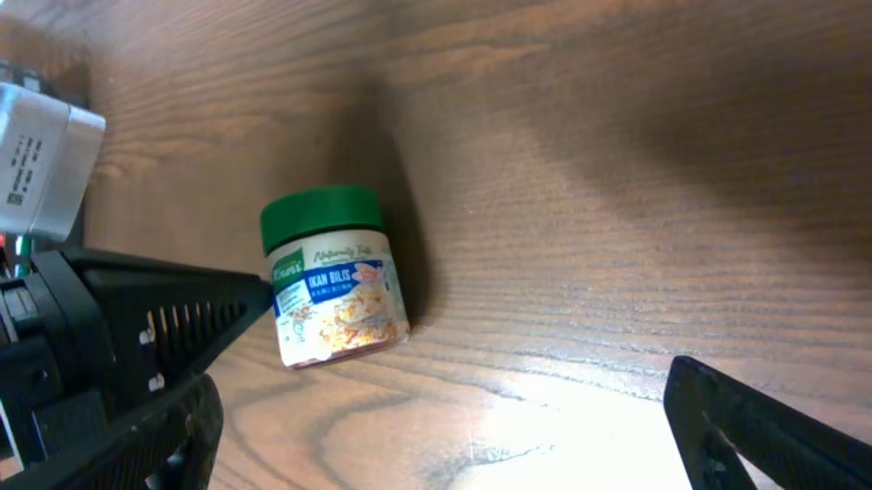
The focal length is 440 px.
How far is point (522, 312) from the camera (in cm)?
21.6
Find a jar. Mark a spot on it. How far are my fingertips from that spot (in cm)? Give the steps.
Where the fingertips would meet: at (431, 405), depth: about 9.5 cm
Jar: at (346, 324), depth: about 20.4 cm
Forward = object depth - fingertip depth = 20.4 - 9.5 = 10.9 cm
Right of the fingertips: about -3.9 cm
Down from the fingertips: about 0.3 cm
Distance = sqrt(forward^2 + right^2 + down^2) = sqrt(10.9^2 + (-3.9)^2 + 0.3^2) = 11.6 cm
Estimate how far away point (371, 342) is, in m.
0.208
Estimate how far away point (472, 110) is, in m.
0.237
